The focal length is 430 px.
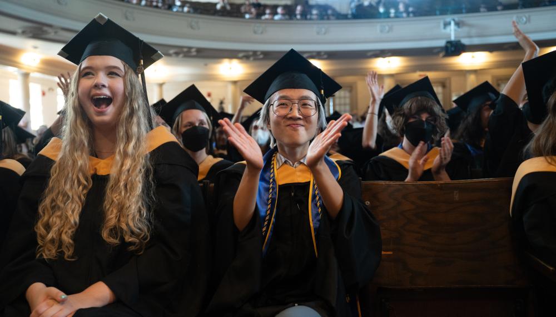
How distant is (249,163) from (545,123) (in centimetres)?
164

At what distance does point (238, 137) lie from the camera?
196 cm

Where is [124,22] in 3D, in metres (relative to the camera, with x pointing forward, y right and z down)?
(12.67, -4.51, -3.99)

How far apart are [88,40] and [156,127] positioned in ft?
1.90

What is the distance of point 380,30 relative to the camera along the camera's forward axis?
1538 cm

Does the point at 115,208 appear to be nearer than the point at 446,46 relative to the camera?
Yes

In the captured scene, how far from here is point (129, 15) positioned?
12.8m

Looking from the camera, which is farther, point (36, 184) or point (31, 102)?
point (31, 102)

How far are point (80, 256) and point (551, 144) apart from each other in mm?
2410

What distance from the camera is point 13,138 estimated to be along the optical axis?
10.2ft

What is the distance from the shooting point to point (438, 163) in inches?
125

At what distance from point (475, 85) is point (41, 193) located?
18.1 meters

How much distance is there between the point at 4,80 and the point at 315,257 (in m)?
18.2

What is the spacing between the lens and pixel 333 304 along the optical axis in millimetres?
1926

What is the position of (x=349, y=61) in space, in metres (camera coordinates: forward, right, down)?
(17.45, 2.89, -3.92)

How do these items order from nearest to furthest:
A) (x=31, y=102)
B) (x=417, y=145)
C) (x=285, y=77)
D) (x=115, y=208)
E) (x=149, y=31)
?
1. (x=115, y=208)
2. (x=285, y=77)
3. (x=417, y=145)
4. (x=149, y=31)
5. (x=31, y=102)

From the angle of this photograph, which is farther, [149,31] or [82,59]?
[149,31]

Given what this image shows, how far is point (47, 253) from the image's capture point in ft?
6.49

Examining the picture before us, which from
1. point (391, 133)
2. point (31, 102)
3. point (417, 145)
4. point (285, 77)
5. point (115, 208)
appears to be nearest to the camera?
point (115, 208)

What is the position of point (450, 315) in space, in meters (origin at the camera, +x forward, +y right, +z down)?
(2.53, 1.01, 0.92)

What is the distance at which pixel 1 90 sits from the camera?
53.6ft

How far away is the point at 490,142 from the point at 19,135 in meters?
4.02

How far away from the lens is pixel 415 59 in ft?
56.6
